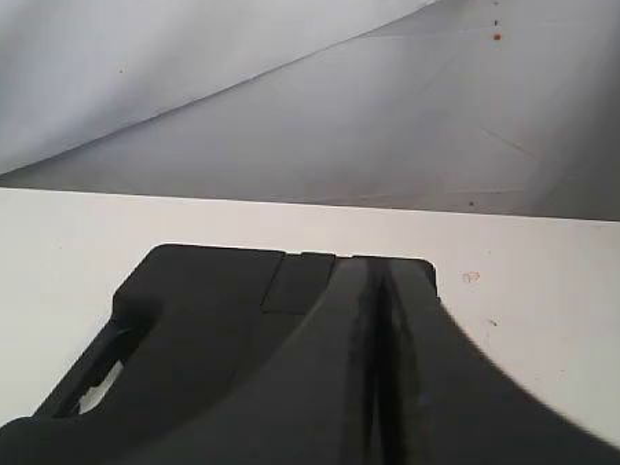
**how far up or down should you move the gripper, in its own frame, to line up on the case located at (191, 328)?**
0.171 m down

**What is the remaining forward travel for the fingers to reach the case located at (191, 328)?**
0.253 m

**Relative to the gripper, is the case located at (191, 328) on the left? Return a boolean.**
true

